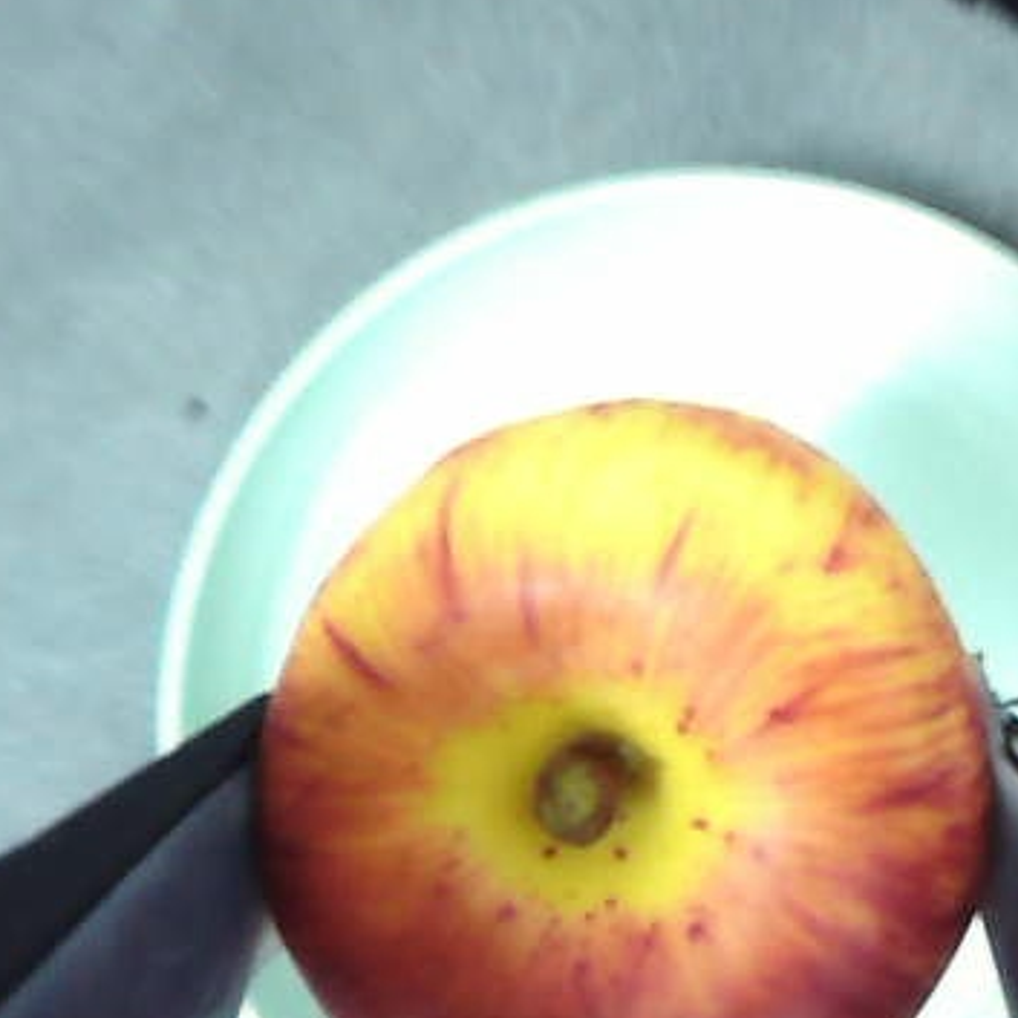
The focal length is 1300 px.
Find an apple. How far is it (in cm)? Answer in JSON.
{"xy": [624, 780], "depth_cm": 10.5}
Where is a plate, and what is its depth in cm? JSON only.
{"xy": [843, 312], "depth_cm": 24.9}
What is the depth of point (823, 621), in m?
0.104
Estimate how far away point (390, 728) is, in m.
0.105
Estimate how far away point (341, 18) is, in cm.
27.8
